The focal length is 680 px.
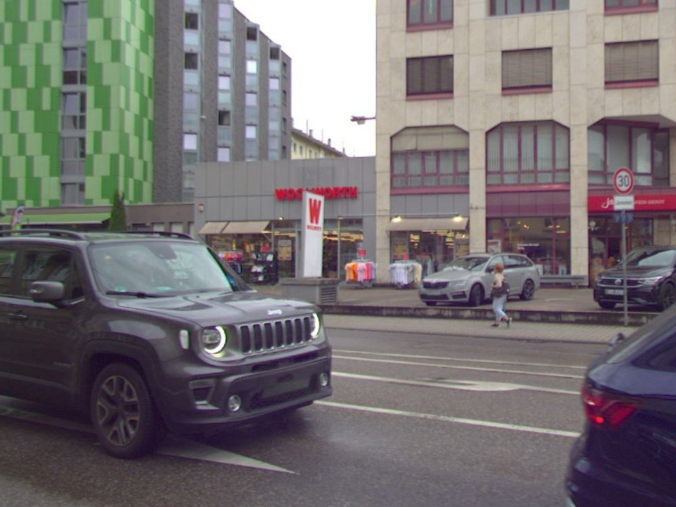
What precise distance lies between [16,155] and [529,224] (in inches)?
1220

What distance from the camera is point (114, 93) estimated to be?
42019 mm

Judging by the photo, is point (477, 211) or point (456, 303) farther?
point (477, 211)

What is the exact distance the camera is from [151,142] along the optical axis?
149 ft

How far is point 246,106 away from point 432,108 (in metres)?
34.0

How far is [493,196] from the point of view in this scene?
28237 millimetres

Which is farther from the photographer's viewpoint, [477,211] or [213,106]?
[213,106]

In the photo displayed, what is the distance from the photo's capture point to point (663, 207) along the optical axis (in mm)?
25529

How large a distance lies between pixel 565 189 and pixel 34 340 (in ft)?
81.1

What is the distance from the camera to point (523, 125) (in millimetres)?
27926

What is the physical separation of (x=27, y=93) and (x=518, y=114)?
3039 centimetres

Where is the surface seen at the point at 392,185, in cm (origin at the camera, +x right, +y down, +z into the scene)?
(248, -295, 3038)

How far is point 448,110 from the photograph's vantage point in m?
29.1

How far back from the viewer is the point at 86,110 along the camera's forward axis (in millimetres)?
42431

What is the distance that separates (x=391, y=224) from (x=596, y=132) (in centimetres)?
968

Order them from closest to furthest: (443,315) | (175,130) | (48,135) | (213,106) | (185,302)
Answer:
(185,302), (443,315), (48,135), (175,130), (213,106)

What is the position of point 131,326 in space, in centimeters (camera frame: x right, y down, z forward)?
(-145, 50, 516)

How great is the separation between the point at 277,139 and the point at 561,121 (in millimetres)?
38372

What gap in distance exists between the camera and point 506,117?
2810cm

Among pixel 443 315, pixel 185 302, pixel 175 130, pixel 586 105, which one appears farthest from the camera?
pixel 175 130

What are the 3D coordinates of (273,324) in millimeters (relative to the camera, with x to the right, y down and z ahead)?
(-479, 537, 5427)

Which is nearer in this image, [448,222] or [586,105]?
[586,105]

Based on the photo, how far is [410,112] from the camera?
2968 cm
